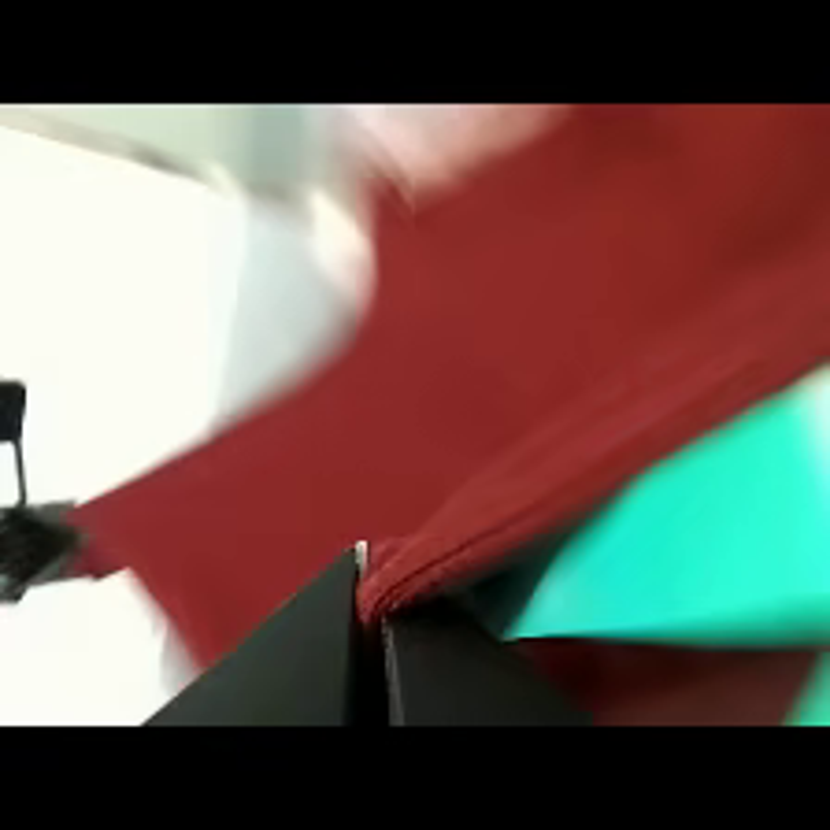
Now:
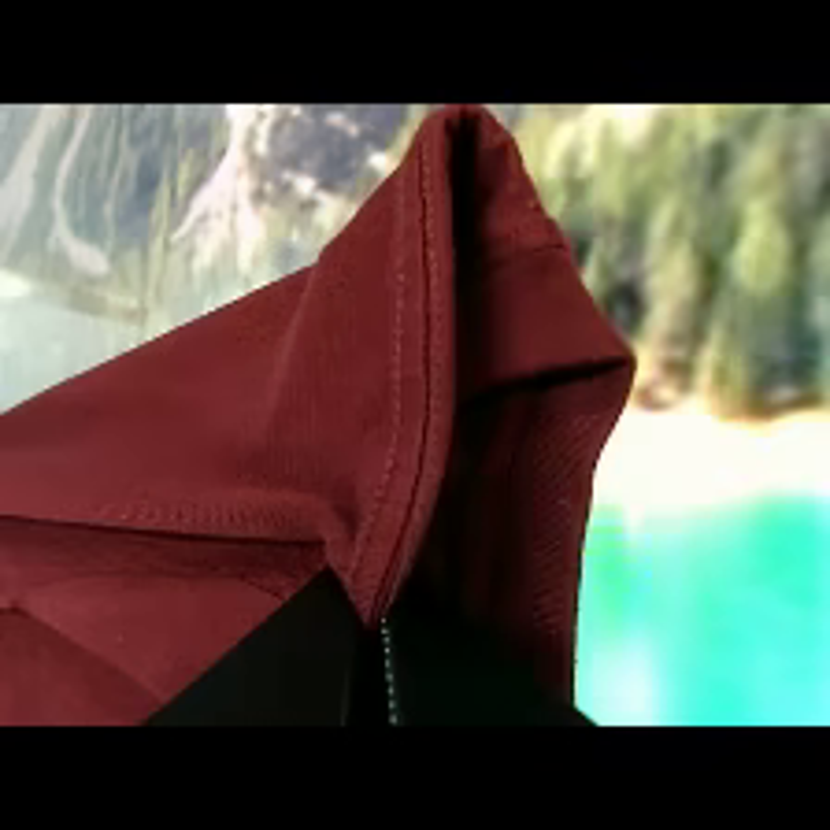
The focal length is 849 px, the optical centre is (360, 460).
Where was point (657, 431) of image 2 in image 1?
out of view
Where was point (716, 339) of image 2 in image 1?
out of view
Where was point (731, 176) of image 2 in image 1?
out of view
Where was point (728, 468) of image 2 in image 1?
out of view
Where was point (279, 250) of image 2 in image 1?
out of view
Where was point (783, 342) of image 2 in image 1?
out of view
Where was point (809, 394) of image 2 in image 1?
out of view
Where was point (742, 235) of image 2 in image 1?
out of view
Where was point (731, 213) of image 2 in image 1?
out of view
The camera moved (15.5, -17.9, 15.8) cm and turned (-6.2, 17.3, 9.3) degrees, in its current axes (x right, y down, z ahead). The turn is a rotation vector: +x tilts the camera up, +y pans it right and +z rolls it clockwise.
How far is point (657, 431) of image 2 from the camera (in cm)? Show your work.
In image 1: out of view, so can't triangulate
Depth ~ 18.9 cm
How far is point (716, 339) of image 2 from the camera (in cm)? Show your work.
In image 1: out of view, so can't triangulate
Depth ~ 18.4 cm
